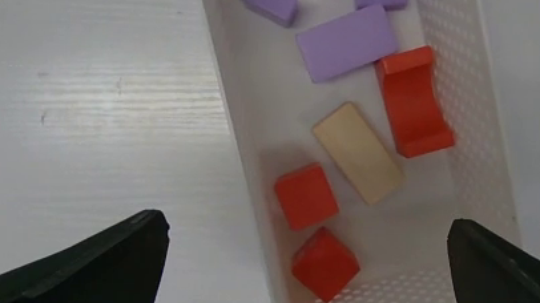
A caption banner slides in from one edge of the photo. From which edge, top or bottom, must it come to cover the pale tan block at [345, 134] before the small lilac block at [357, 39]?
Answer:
bottom
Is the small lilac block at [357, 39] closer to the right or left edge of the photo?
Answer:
right
